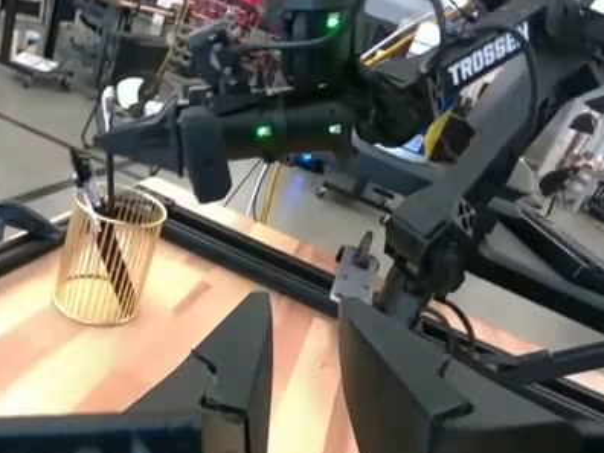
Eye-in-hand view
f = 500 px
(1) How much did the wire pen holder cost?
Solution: The photo doesn't show its price, so I can't tell.
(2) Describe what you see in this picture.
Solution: A black robot arm with green lights reaches toward a gold wire holder with pens in it on a wooden table, with dark gripper fingers in the foreground and a cluttered workspace behind.
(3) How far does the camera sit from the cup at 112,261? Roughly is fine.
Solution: about 16 in
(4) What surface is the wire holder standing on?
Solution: A light wooden tabletop
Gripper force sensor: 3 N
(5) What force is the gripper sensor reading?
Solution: 3 N
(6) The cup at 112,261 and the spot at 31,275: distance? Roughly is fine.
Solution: about 4 in
